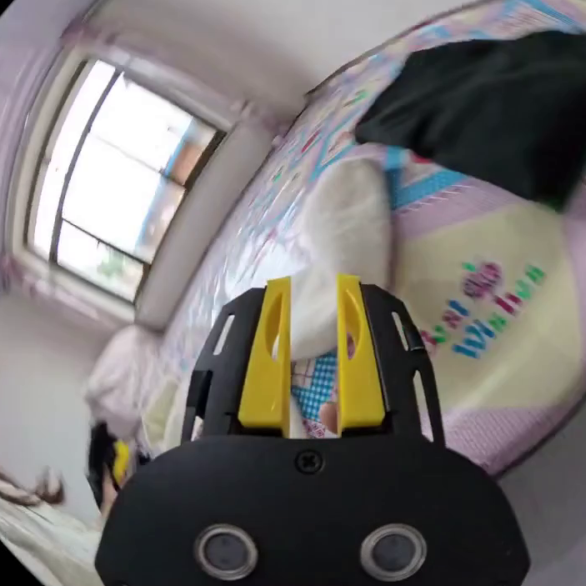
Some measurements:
[request] is the spot at pixel (x=192, y=128) further away than 4 ft from cam
True or false?
[reply] True
[request] camera to the spot at pixel (x=349, y=426) distance pls
[reply] ~0.2 ft
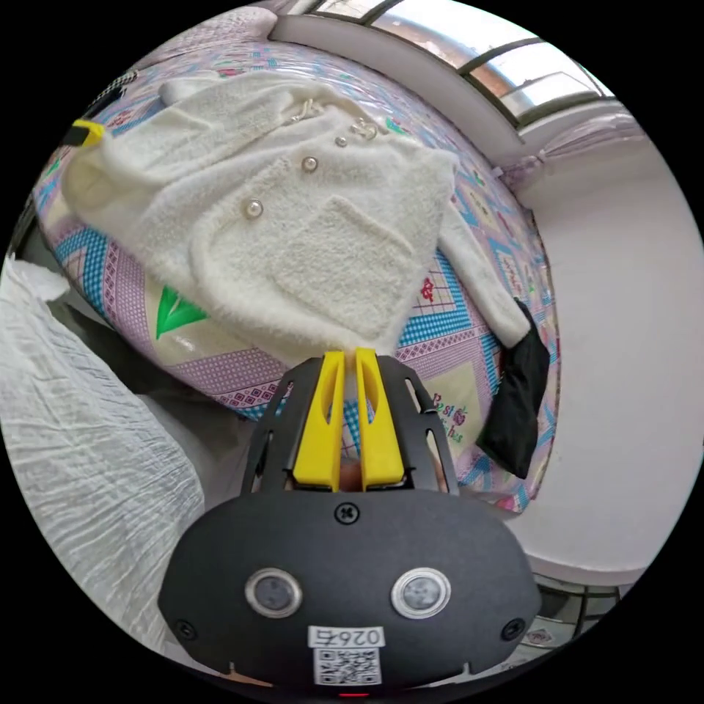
[request] is the spot at pixel (x=484, y=241) further away than 4 ft from cam
True or false?
[reply] False
[request] camera to the spot at pixel (x=462, y=258) distance pls
[reply] ~1.2 ft
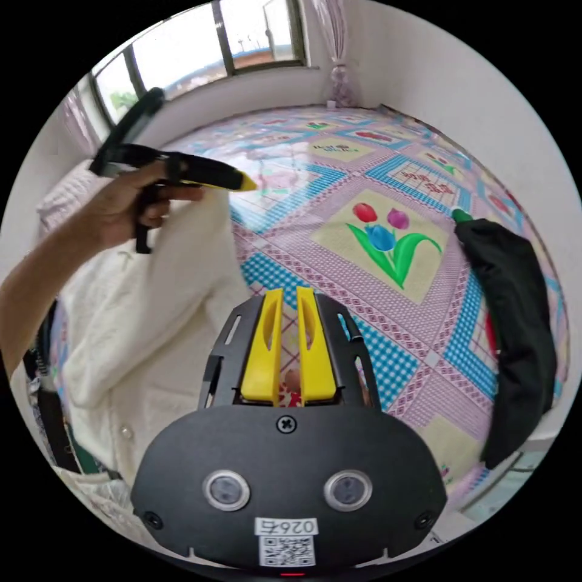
[request] is the spot at pixel (x=219, y=272) further away than 1.3 ft from cam
True or false?
[reply] False
[request] camera to the spot at pixel (x=260, y=255) distance pls
[reply] ~0.8 ft
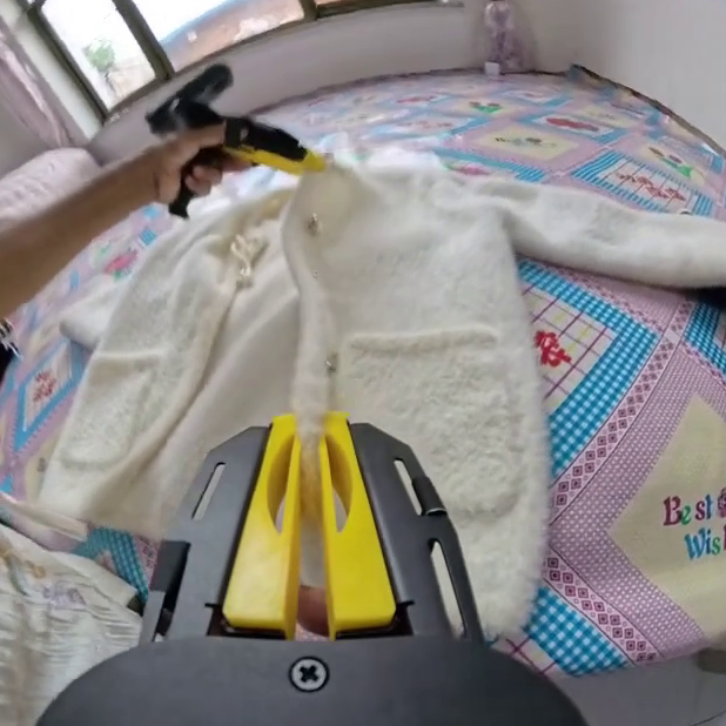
[request] is the spot at pixel (x=510, y=279) further away than 1.8 ft from cam
True or false?
[reply] False
[request] camera to the spot at pixel (x=381, y=153) distance pls
[reply] ~2.2 ft
